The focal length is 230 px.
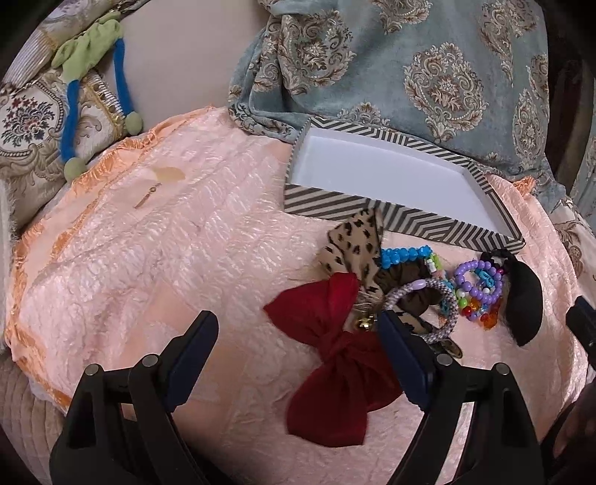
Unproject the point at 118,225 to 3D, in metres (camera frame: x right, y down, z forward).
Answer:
(-0.209, -0.028, 0.204)

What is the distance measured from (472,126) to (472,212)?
0.862ft

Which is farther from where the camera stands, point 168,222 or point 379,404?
point 168,222

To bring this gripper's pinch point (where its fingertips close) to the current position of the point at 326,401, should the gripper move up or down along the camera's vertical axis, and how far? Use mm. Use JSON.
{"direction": "down", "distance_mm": 47}

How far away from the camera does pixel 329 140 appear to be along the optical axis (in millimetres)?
361

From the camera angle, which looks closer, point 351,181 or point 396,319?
point 396,319

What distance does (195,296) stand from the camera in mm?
159

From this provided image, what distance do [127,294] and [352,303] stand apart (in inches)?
6.49

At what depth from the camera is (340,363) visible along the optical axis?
0.116m

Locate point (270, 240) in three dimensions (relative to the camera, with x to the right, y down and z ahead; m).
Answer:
(-0.025, -0.009, 0.203)

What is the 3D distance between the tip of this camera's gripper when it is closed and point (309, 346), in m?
0.032

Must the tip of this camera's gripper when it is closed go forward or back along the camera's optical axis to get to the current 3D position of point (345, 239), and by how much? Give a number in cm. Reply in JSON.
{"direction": "forward", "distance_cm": 4.0}

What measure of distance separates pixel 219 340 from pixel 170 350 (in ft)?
0.241

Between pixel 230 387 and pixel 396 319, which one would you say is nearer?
pixel 396 319

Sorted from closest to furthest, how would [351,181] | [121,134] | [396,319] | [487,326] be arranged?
[396,319], [487,326], [351,181], [121,134]

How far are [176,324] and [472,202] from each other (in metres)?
0.429

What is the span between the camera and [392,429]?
10.5 cm

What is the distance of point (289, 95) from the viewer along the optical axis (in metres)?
0.400

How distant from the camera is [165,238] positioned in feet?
0.536

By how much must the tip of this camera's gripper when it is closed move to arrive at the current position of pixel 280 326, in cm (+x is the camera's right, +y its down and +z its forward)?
(-1.2, 1.6, 1.8)

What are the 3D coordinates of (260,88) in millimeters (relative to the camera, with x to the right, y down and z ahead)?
(-76, -325, 375)

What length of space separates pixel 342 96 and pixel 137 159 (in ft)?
1.365

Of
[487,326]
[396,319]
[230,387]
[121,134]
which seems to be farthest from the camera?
[121,134]

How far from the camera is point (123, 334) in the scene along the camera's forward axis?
0.414 ft

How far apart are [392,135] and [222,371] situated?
16.41 inches

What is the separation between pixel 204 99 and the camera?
0.478 meters

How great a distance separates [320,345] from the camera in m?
0.128
